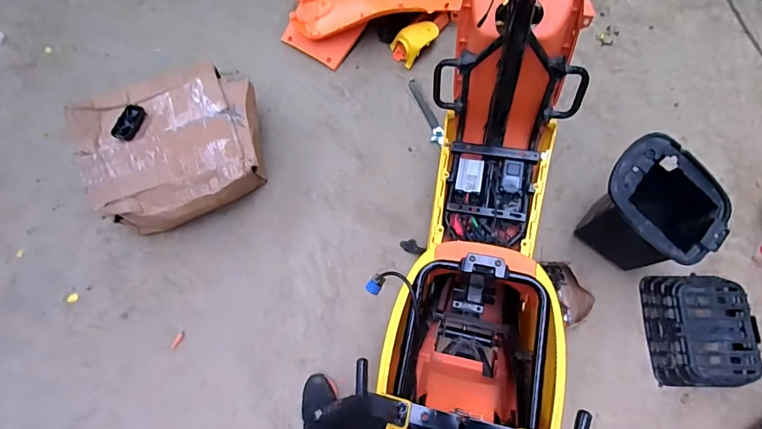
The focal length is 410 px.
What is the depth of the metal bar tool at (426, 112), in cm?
140.0
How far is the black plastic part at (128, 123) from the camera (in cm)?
112.8
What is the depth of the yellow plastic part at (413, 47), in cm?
143.4
